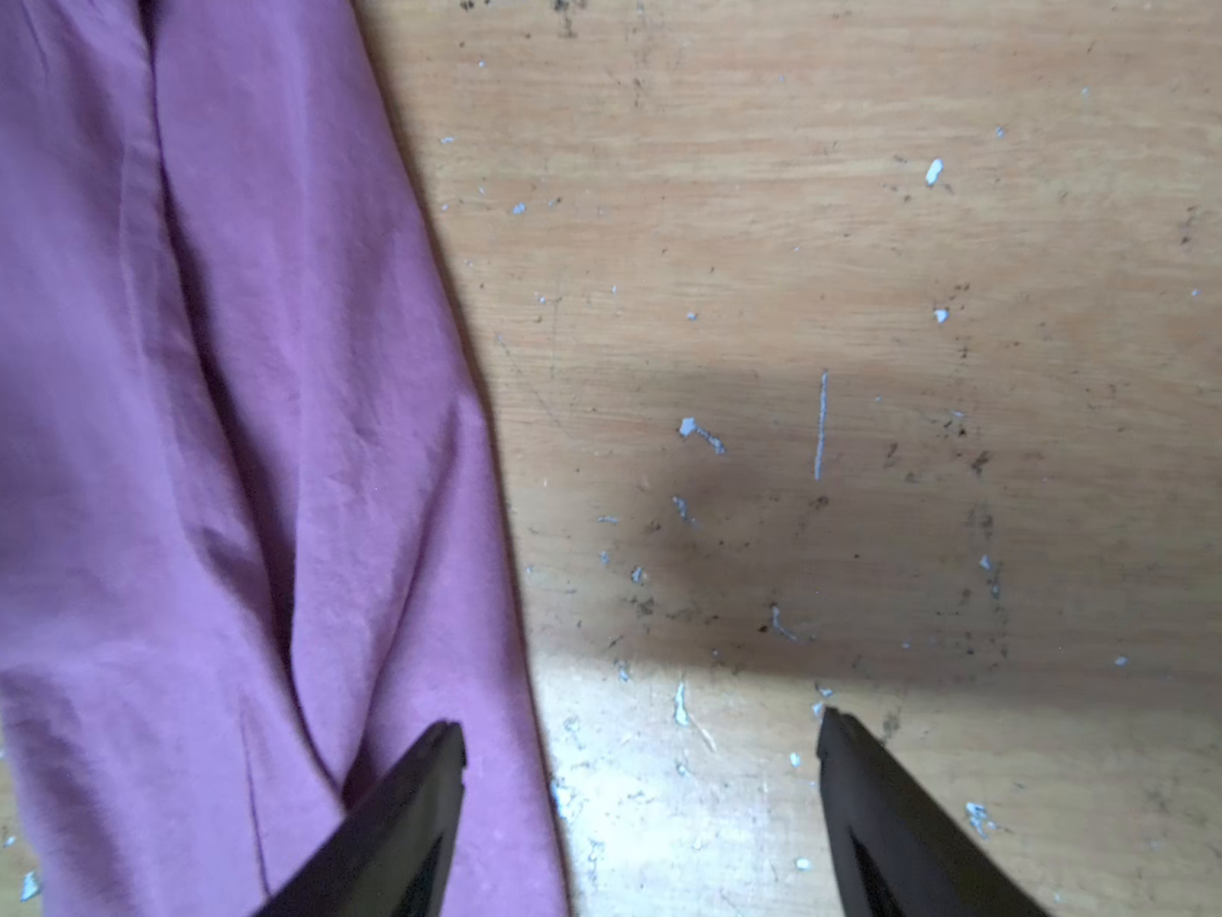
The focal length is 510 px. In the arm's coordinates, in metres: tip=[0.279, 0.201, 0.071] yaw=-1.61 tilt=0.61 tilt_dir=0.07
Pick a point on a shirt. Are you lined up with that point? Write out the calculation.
Shirt: at (205, 399)
Spot straight below the gripper: (640, 664)
Offset right in the image ≈ -0.137 m
Offset up in the image ≈ 0.074 m
Image right, in the arm's axes = (cos(yaw), sin(yaw)) = (cos(-1.61), sin(-1.61)) = (-0.039, -0.999)
Image up, in the arm's axes = (-sin(yaw), cos(yaw)) = (0.999, -0.039)
Move = offset right × image right + offset up × image up = -0.137 × (-0.039, -0.999) + 0.074 × (0.999, -0.039) = (0.079, 0.134) m
Goal = tip + move = (0.279, 0.201) + (0.079, 0.134) = (0.358, 0.335) m
Distance to move = √(0.079² + 0.134²) = 0.156 m
Lined up (within 0.02 m)? 0.156 ≥ 0.02, so no
